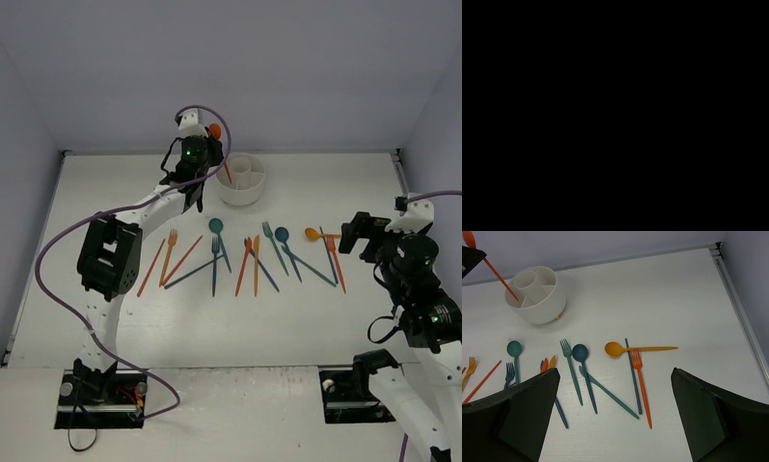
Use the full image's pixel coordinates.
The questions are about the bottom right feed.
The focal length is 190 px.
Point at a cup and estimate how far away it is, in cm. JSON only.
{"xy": [543, 310], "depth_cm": 48.4}
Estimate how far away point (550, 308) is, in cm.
49.3
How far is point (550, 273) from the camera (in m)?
0.516
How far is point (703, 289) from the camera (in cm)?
51.6
